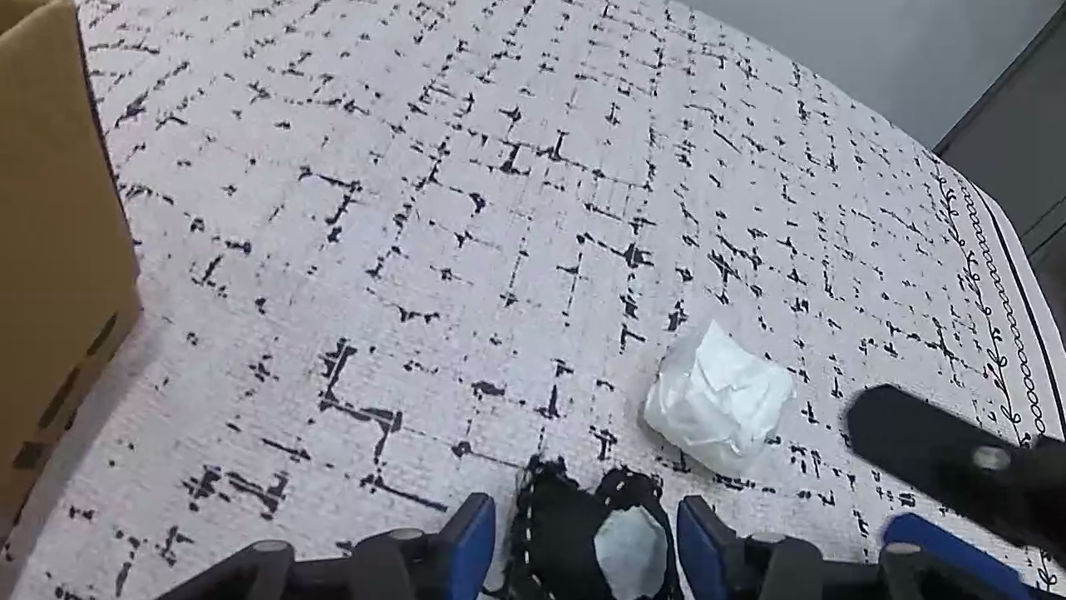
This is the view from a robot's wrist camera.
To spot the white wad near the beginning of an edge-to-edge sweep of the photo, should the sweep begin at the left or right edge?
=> right
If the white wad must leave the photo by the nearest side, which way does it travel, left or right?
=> right
